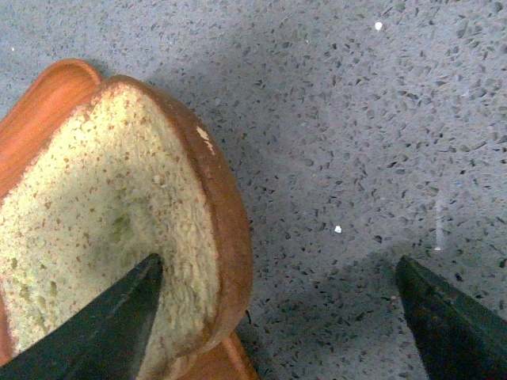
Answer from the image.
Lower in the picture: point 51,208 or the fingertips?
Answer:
The fingertips.
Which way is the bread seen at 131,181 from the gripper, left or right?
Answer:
Left.
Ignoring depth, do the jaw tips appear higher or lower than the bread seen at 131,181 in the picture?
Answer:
Lower.
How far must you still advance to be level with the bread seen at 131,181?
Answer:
Roughly 0.017 m.
